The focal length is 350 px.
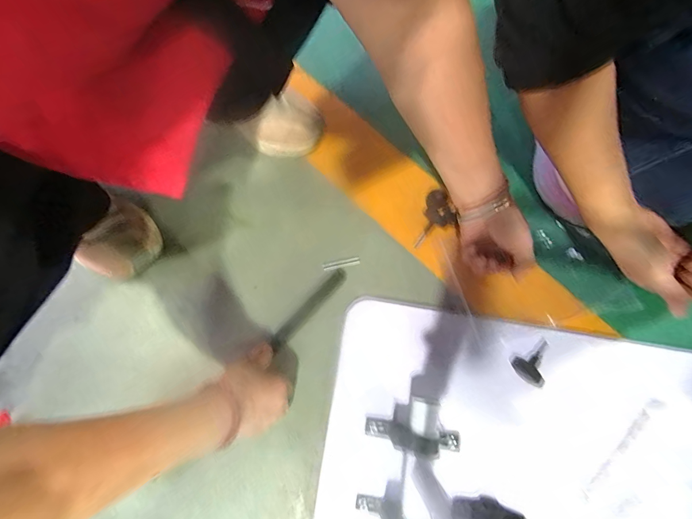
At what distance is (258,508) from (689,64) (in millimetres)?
571

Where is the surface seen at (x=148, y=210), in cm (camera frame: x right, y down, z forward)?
(-27.9, -6.9, 49.7)

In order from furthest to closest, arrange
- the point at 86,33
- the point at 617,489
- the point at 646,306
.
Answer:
the point at 646,306 > the point at 617,489 > the point at 86,33

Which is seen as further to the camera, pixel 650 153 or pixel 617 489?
pixel 617 489

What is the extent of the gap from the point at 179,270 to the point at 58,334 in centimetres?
17.4

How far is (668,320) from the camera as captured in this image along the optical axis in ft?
1.496

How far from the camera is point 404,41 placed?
272mm

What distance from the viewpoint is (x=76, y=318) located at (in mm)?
470

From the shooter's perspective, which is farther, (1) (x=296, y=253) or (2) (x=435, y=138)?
(1) (x=296, y=253)

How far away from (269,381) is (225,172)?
12.10 inches

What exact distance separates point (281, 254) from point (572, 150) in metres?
0.351

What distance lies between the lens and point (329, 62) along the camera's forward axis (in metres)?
0.571

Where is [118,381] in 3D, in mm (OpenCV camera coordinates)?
(-292, 156, 447)

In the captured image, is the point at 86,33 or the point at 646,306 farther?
the point at 646,306

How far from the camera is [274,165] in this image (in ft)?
1.696

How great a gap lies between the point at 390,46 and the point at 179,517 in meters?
0.538

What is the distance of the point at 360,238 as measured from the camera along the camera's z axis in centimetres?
49.2

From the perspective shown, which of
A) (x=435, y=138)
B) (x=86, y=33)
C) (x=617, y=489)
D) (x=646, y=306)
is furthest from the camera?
(x=646, y=306)

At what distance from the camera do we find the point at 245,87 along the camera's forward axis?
0.573m

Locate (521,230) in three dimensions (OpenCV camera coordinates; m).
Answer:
(0.191, -0.032, 0.392)

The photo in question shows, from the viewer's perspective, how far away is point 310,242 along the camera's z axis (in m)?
0.498

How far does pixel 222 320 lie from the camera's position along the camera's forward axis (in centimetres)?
46.9

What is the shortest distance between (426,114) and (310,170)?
9.34 inches
